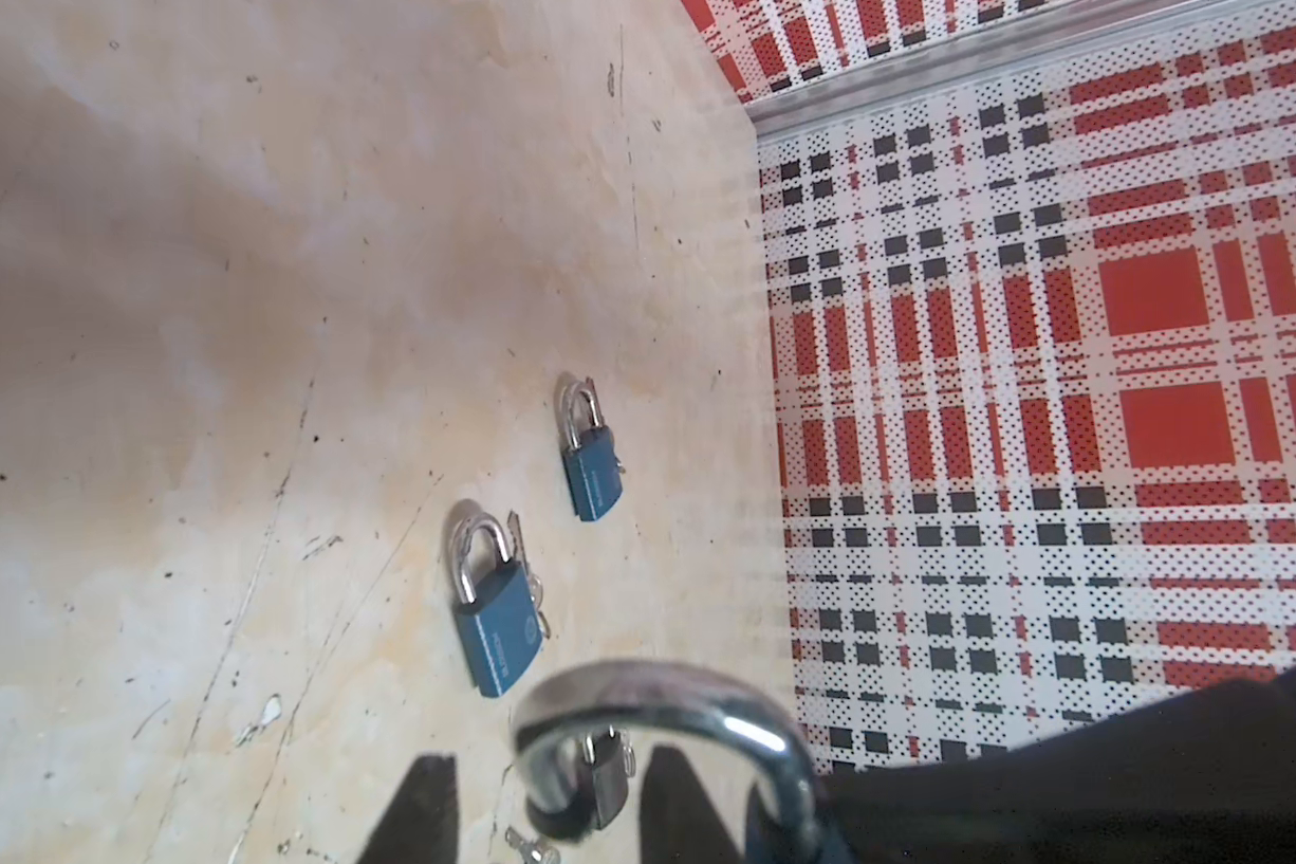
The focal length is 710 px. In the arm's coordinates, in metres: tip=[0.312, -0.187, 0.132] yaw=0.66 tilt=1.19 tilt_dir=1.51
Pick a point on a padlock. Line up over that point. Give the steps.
Padlock: at (592, 465)
Going straight down, the gripper lands at: (55, 736)
Error right in the image ~ 0.224 m
Error up in the image ~ 0.093 m
Image right, in the arm's axes = (cos(yaw), sin(yaw)) = (cos(0.66), sin(0.66)) = (0.790, 0.613)
Image up, in the arm's axes = (-sin(yaw), cos(yaw)) = (-0.613, 0.790)
Move = error right * image right + error up * image up = 0.224 * (0.790, 0.613) + 0.093 * (-0.613, 0.790) = (0.120, 0.211) m
Goal = tip + move = (0.312, -0.187) + (0.120, 0.211) = (0.432, 0.024) m
Distance to move = sqrt(0.120**2 + 0.211**2) = 0.243 m
Lined up to begin with (within 0.02 m)? 0.243 >= 0.02, so no
